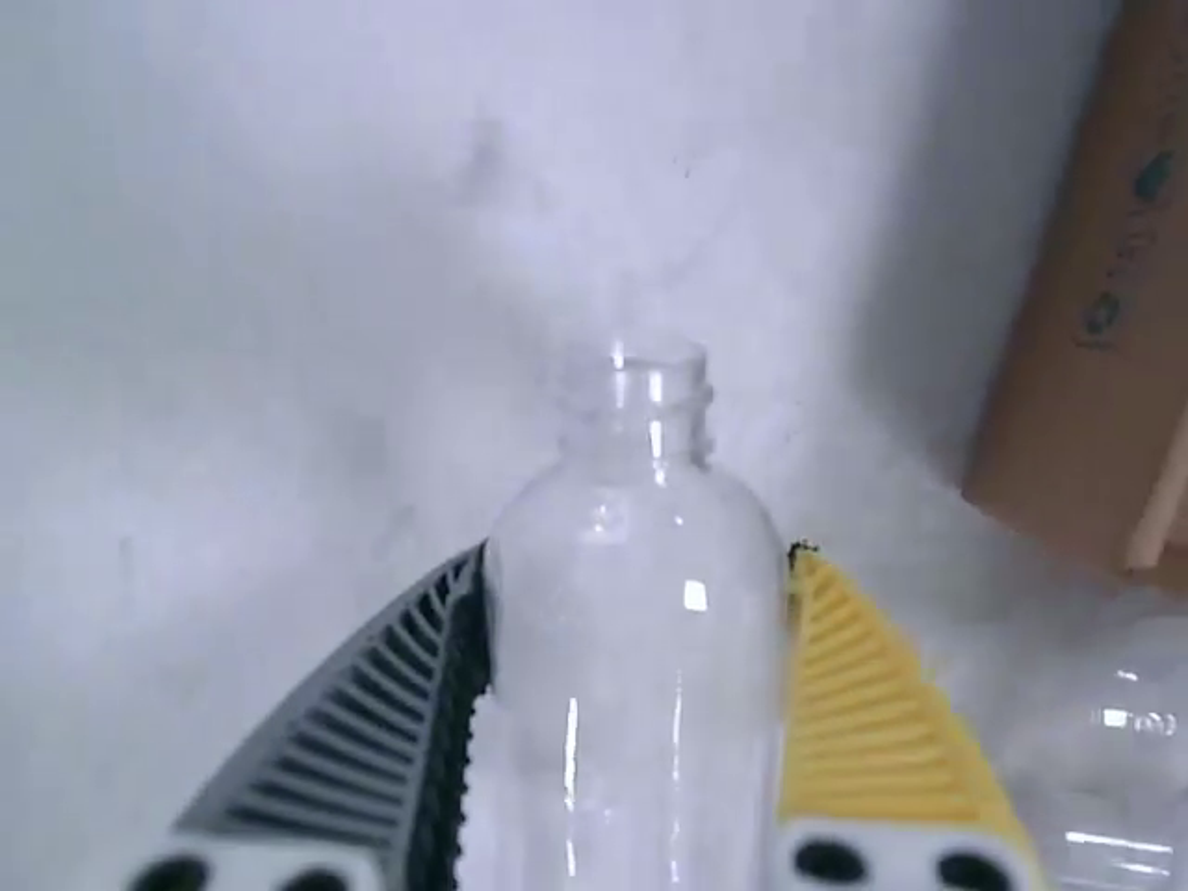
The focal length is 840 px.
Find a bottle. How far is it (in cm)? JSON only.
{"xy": [637, 565], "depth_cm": 11.7}
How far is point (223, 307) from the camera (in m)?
0.16
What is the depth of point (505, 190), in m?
0.16
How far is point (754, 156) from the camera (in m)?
0.16
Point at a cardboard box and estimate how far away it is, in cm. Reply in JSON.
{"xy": [1083, 444], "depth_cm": 14.1}
